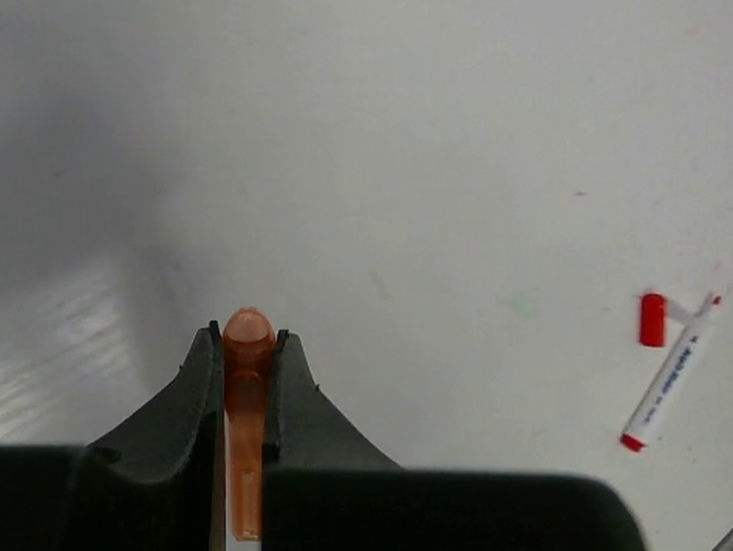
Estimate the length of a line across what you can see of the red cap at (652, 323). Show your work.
Real size ≈ 3.2 cm
Edges: (651, 345), (654, 293)
Size in the image = √((654 − 651)² + (345 − 293)²) = 52 px
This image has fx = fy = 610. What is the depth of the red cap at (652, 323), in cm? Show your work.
Depth = focal length × real size ÷ size in the image = 610 × 3.2 ÷ 52 = 37.5 cm
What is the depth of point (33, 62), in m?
0.181
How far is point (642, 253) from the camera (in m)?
0.339
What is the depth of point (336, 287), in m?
0.250
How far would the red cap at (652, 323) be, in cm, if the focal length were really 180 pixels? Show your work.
Depth = focal length × real size ÷ size in the image = 180 × 3.2 ÷ 52 = 11.1 cm
